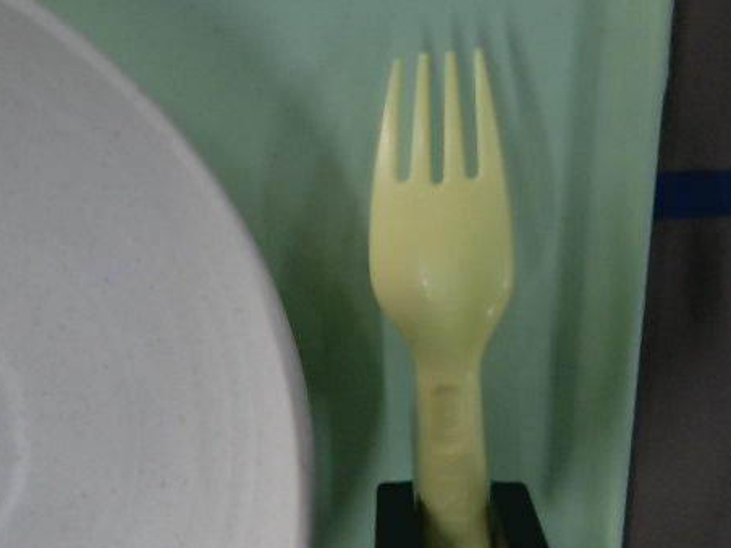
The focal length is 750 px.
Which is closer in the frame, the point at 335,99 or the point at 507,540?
the point at 507,540

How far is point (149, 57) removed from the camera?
0.15 m

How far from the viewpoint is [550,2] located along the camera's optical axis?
15.0 cm

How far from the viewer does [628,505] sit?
0.17m

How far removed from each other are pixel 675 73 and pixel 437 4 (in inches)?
2.03

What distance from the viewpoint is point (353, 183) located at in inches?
6.20

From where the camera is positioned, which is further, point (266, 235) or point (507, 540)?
point (266, 235)

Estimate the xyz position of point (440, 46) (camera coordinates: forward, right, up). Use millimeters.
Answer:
(152, 15, 47)

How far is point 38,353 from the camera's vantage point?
0.16m

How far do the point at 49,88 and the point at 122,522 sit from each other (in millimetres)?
93

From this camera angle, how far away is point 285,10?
0.497ft

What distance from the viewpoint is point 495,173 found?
150mm

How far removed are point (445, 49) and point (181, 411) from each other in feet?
0.31

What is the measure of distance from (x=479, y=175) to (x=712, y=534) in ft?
0.33

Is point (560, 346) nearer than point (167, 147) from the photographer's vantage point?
No

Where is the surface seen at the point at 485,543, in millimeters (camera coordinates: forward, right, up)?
(143, 23, -51)

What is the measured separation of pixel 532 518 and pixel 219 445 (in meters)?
0.07

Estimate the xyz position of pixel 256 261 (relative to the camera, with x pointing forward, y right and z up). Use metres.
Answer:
(0.134, -0.019, 0.002)

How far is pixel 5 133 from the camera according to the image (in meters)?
0.15

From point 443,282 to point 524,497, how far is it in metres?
0.05

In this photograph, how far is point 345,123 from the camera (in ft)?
0.51
